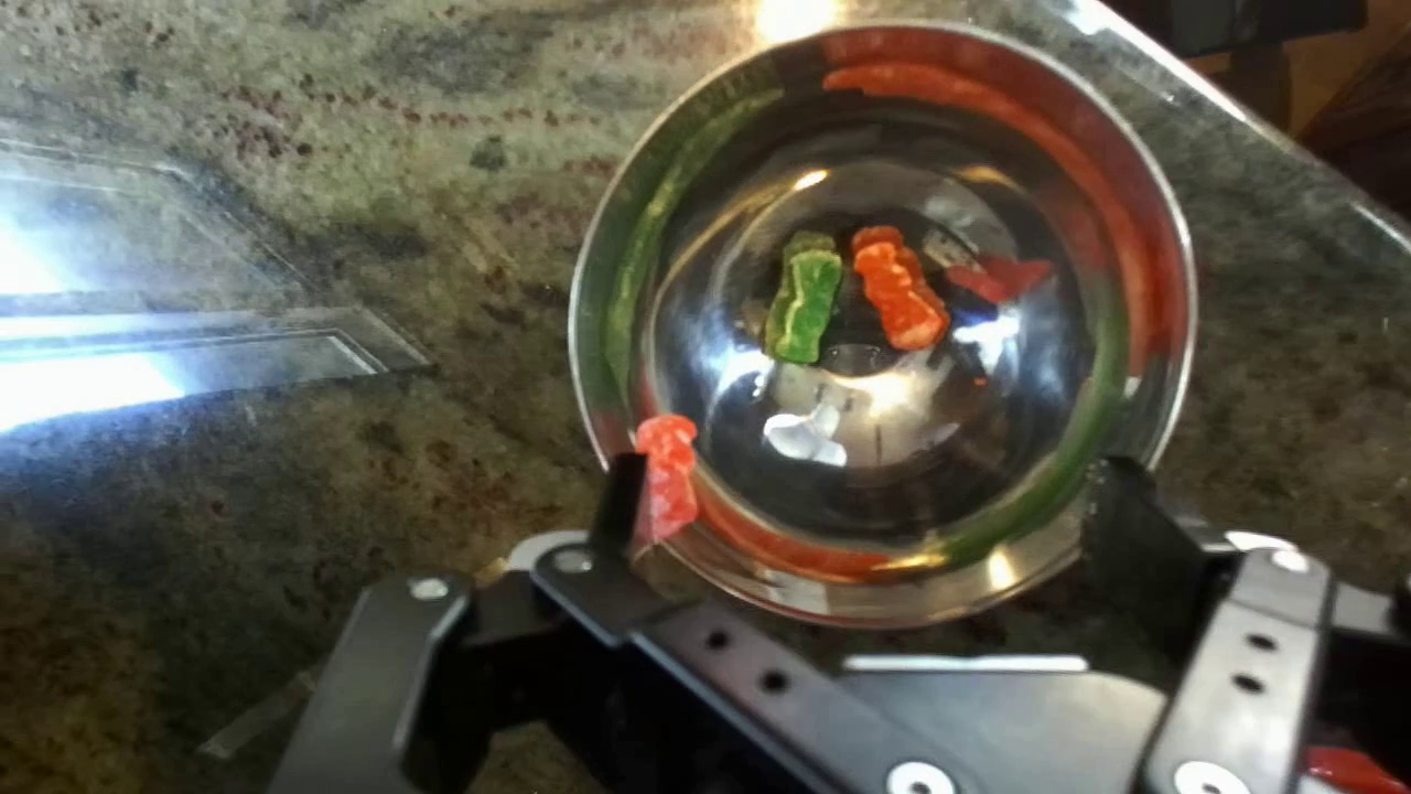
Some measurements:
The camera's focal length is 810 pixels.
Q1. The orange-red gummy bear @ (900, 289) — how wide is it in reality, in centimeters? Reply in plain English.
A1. Measured across, the orange-red gummy bear @ (900, 289) comes to 1.3 centimeters.

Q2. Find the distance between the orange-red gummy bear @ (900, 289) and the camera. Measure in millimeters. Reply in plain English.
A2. Along the camera's viewing axis, the orange-red gummy bear @ (900, 289) is 200 millimeters out.

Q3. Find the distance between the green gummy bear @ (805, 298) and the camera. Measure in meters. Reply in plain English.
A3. The camera is separated from the green gummy bear @ (805, 298) by 0.203 meters.

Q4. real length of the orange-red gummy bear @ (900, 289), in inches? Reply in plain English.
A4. At full length, the orange-red gummy bear @ (900, 289) measures close to 1.2 inches.

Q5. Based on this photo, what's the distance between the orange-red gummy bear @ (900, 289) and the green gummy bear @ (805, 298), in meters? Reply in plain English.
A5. The direct distance between the orange-red gummy bear @ (900, 289) and the green gummy bear @ (805, 298) works out to 0.023 meters.

